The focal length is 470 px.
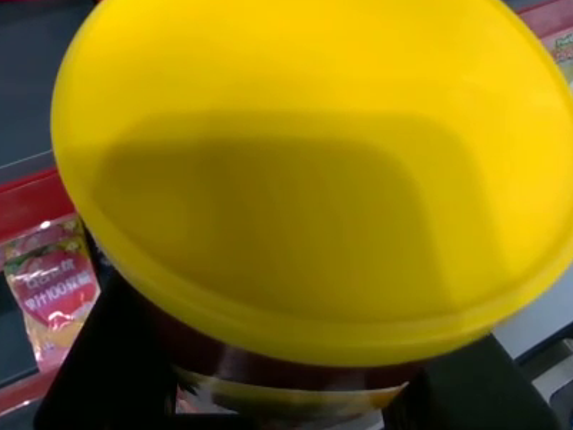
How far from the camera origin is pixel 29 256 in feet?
2.029

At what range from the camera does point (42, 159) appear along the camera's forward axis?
0.892 feet

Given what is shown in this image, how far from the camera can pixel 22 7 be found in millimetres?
343

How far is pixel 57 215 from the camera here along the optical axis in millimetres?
289

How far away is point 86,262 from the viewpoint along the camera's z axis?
630 mm

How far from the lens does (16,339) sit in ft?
1.977

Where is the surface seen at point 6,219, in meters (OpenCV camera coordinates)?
(-0.173, 0.003, 0.270)

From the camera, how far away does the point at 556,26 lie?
0.440m

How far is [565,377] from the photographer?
16.87 inches

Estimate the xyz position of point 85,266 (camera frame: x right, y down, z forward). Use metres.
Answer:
(-0.284, 0.073, 0.628)

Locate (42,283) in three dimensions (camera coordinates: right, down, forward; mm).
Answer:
(-337, 95, 608)

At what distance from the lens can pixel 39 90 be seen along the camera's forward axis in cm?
30.2
